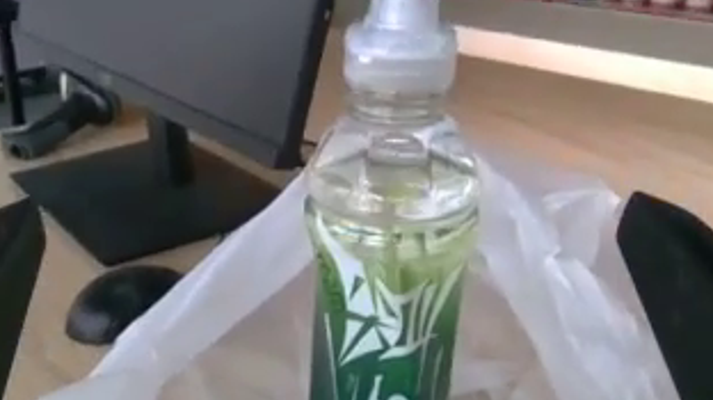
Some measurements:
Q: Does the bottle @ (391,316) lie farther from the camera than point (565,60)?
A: No.
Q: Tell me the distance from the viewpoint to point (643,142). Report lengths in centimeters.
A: 55.8
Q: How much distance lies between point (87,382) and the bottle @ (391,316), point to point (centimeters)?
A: 14.7
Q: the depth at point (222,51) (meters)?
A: 0.497
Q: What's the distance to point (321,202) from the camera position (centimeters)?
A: 27.4
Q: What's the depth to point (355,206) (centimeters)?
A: 26.5
